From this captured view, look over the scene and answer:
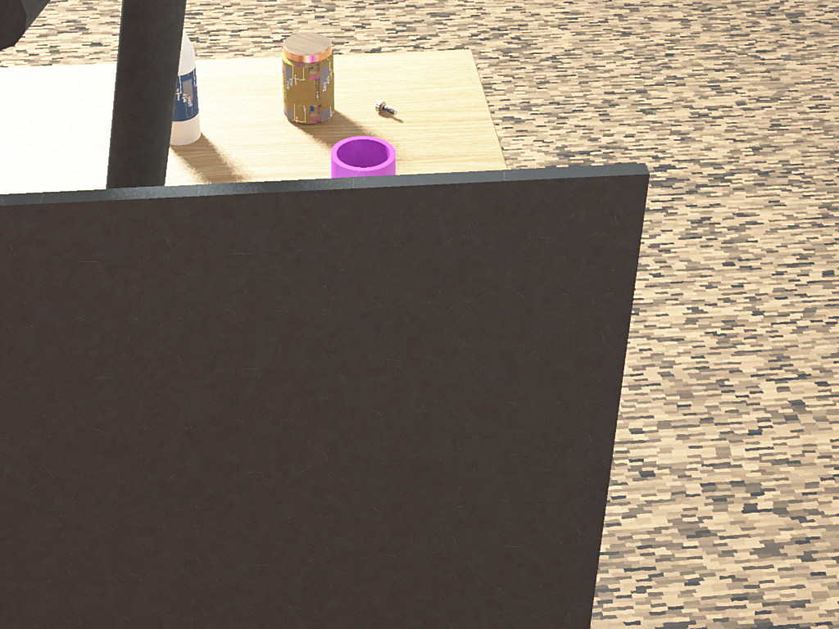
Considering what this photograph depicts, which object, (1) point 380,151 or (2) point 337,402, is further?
(1) point 380,151

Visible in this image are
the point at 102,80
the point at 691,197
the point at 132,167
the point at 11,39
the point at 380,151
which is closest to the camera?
the point at 11,39

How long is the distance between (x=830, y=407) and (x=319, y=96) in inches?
55.28

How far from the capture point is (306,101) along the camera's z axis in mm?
2321

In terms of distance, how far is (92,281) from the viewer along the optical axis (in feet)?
4.985

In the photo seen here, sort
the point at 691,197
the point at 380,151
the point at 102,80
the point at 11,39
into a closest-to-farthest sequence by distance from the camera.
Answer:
1. the point at 11,39
2. the point at 380,151
3. the point at 102,80
4. the point at 691,197

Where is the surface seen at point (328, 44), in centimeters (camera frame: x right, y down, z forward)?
(-13.4, -39.7, 230.2)

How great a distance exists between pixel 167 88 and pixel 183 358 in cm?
33.1

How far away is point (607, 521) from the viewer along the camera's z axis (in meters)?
2.913

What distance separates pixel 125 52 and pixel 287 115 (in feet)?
2.162

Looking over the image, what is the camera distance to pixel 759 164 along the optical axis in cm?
390.7

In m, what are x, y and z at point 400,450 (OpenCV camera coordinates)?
(-0.021, 0.149, 1.706)

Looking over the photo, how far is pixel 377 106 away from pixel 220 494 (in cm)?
85.0

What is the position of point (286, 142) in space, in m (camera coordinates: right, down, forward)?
(-0.197, -0.253, 2.312)

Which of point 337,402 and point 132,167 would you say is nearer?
point 337,402

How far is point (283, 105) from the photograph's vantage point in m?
2.356

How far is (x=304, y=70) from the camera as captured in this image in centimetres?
228.9

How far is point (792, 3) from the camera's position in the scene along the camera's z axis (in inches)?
181.53

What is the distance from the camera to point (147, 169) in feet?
5.887

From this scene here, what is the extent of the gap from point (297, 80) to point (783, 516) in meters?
1.289

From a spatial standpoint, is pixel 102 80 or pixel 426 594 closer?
pixel 426 594

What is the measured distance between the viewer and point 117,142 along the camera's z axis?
1779 millimetres

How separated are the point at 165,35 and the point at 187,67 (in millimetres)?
550
